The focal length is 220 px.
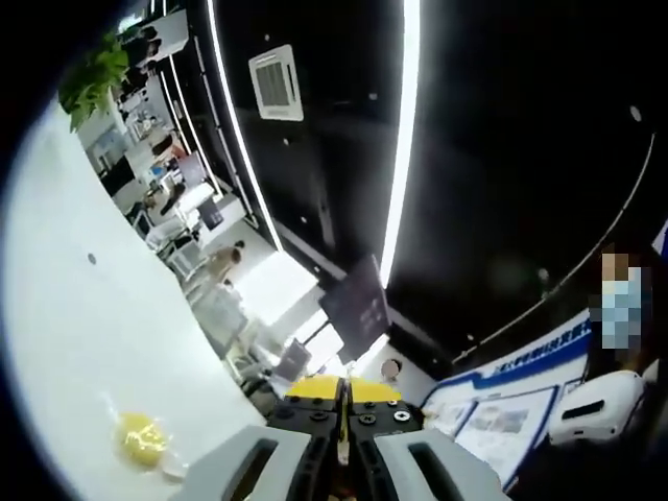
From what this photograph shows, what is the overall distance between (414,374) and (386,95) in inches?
184.58

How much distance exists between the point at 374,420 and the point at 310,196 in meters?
3.473

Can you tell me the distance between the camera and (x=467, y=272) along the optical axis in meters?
2.280

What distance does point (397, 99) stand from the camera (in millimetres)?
1389

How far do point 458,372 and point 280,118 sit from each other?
4764mm

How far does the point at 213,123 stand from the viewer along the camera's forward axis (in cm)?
376.4

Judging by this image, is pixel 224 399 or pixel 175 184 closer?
pixel 224 399

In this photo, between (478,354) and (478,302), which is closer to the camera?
(478,302)

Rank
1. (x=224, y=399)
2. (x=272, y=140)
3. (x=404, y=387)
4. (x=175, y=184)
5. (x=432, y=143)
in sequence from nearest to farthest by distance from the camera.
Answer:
(x=224, y=399) < (x=432, y=143) < (x=175, y=184) < (x=272, y=140) < (x=404, y=387)

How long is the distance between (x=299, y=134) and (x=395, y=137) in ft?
4.445

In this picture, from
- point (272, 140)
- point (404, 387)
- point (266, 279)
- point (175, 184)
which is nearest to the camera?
point (175, 184)

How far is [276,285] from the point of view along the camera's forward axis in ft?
17.630

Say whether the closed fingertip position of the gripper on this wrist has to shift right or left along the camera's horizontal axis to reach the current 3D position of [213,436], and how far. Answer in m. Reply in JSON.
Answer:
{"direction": "left", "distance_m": 0.299}

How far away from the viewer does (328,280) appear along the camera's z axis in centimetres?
514.2

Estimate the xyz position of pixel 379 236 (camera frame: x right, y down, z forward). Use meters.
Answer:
(0.459, -0.495, 2.928)

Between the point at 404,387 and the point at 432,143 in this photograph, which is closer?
the point at 432,143

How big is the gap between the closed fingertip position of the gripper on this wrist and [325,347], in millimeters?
4473

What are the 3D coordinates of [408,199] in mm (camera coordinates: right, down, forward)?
(678, -785, 2210)

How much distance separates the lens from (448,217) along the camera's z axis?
200.6 cm

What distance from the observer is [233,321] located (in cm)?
151.9

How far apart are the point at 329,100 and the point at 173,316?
2.257 metres

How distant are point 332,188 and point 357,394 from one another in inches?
117.54

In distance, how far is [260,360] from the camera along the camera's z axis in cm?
206.5

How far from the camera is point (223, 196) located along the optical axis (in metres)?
5.756

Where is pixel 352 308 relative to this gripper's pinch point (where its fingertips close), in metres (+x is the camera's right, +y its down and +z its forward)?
(0.036, 0.118, 0.931)

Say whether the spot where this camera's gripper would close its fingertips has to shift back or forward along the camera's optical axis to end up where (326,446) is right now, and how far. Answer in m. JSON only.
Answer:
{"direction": "back", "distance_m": 0.072}

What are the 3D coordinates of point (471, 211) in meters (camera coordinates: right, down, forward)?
(1.173, -0.577, 1.764)
